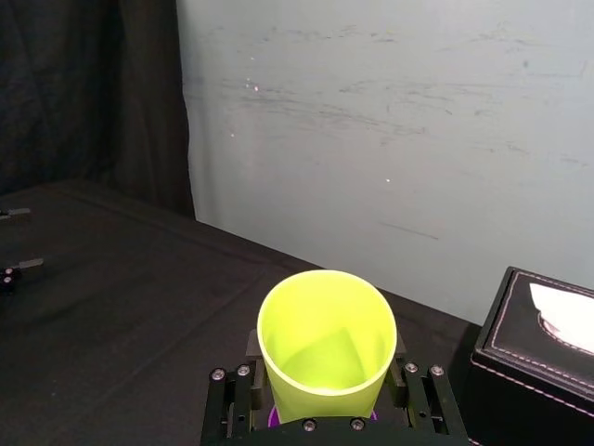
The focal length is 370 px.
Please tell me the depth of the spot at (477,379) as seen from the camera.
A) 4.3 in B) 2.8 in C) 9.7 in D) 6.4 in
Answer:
C)
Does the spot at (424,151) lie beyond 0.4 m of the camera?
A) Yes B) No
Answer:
A)
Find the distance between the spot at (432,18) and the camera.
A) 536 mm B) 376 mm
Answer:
A)
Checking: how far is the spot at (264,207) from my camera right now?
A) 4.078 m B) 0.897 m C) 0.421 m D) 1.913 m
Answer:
B)
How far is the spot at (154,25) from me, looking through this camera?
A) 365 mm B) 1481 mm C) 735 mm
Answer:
C)
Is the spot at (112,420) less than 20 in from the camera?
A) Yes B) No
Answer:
A)
